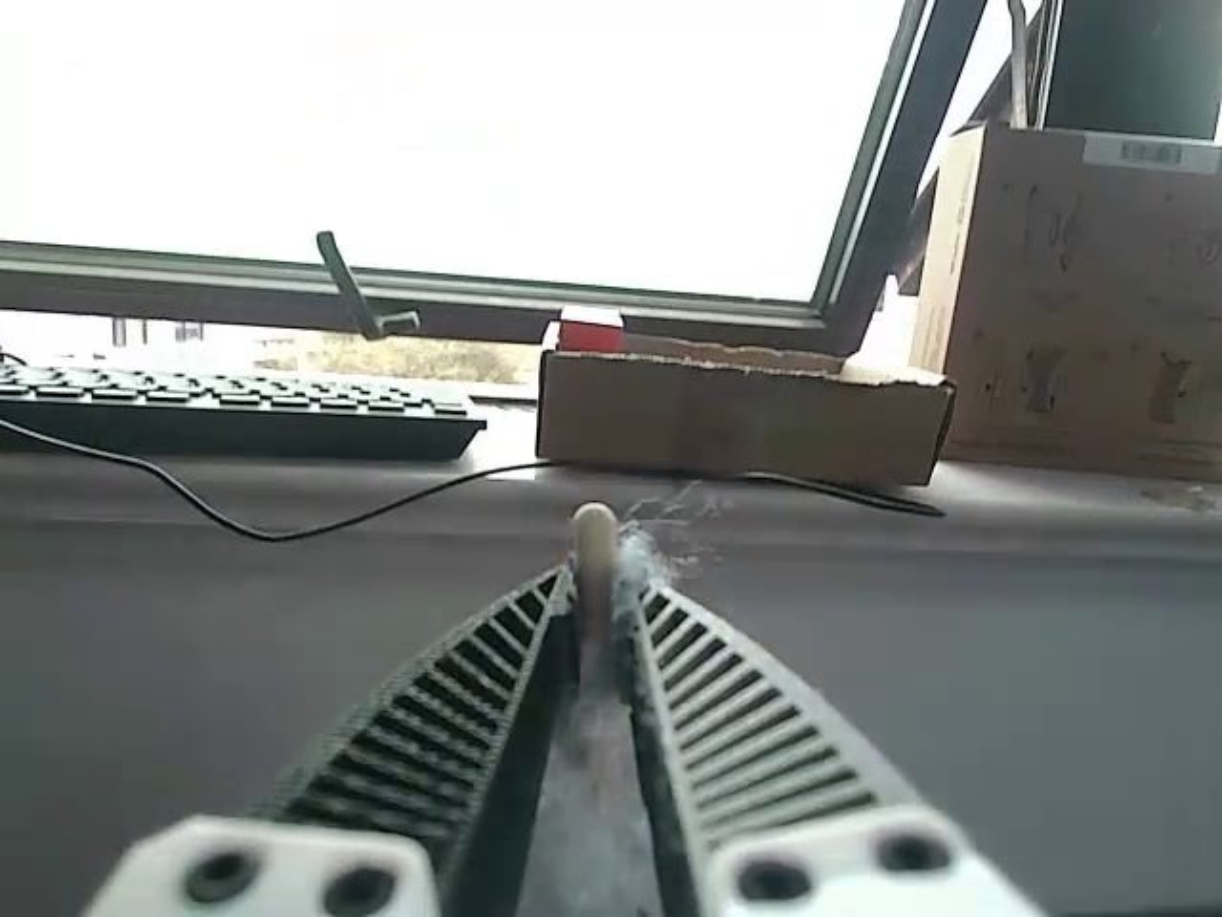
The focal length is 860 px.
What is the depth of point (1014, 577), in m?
0.46
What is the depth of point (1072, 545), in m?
0.44
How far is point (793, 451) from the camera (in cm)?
38.5
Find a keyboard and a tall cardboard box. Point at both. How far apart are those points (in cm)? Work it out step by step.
Keyboard: pixel (270, 415), depth: about 34.4 cm
Tall cardboard box: pixel (1072, 310), depth: about 47.8 cm
Offset in the image plane: about 39.5 cm
Depth offset = 47.8 - 34.4 = 13.4 cm
Distance = sqrt(offset in the image plane^2 + depth offset^2) = sqrt(39.5^2 + 13.4^2) = 41.7 cm
